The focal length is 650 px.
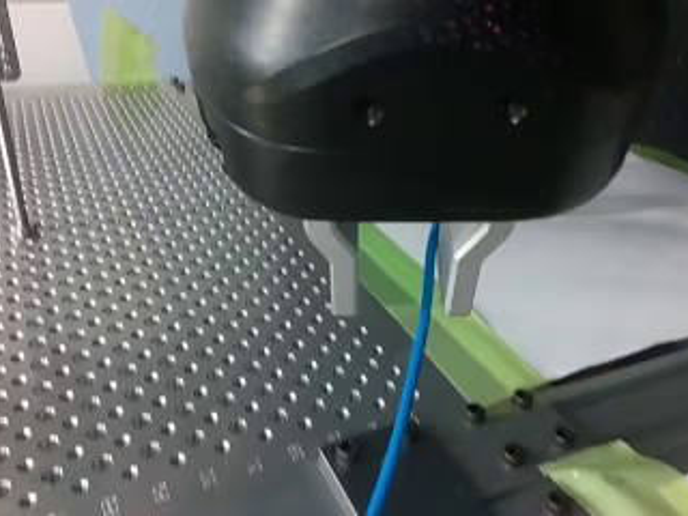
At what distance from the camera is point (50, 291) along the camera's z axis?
0.399m

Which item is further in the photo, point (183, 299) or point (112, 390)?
point (183, 299)

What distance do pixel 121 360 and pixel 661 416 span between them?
284 millimetres

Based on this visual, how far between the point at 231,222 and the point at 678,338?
1.032 ft

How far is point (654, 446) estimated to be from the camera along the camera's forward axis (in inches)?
12.58

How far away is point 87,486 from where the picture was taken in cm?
26.9

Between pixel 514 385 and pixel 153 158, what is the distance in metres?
0.404

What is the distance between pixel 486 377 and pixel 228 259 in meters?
0.197

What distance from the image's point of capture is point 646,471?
11.38 inches

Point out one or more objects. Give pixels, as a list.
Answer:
- blue cable (413, 364)

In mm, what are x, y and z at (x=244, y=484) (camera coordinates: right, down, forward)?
(-42, 96, 275)

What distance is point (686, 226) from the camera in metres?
0.560

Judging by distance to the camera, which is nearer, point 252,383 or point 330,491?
point 330,491

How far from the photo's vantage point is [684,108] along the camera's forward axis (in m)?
0.707

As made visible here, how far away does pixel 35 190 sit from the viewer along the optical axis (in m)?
0.527

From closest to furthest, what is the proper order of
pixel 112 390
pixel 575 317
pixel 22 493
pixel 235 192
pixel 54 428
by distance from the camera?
pixel 22 493, pixel 54 428, pixel 112 390, pixel 575 317, pixel 235 192

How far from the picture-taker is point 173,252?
17.64 inches

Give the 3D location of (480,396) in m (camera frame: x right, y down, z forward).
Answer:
(0.070, 0.072, 0.334)
